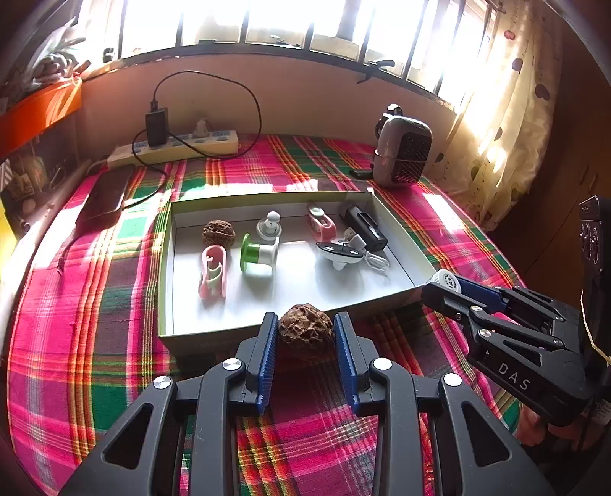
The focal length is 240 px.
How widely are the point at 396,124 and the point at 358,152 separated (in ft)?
0.671

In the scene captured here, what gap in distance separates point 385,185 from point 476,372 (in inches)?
12.89

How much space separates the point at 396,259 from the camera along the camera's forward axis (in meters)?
0.261

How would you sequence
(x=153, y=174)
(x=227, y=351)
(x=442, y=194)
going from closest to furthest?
(x=227, y=351)
(x=153, y=174)
(x=442, y=194)

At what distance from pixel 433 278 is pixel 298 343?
114mm

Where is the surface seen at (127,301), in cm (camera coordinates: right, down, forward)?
(-15.7, 3.7, 16.2)

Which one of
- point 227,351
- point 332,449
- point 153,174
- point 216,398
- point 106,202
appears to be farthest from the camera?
point 153,174

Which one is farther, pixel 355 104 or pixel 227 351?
pixel 355 104

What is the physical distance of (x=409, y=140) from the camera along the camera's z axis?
0.325m

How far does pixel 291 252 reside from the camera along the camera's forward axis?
0.779 ft

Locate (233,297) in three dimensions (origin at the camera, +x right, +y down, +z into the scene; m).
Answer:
(-0.061, 0.032, 0.190)

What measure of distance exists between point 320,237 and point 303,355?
15.5 cm

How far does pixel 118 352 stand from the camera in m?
0.132

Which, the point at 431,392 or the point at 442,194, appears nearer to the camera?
the point at 431,392

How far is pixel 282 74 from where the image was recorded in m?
0.393

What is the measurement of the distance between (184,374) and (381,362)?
13.7cm

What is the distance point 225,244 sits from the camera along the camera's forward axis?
208mm

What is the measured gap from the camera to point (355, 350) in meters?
0.088

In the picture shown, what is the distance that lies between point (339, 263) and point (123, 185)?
0.321m

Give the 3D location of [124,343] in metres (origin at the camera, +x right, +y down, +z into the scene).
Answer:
(-0.145, 0.067, 0.139)

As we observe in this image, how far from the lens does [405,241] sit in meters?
0.245

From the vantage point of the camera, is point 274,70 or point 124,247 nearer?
point 124,247

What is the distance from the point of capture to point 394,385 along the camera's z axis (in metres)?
0.067
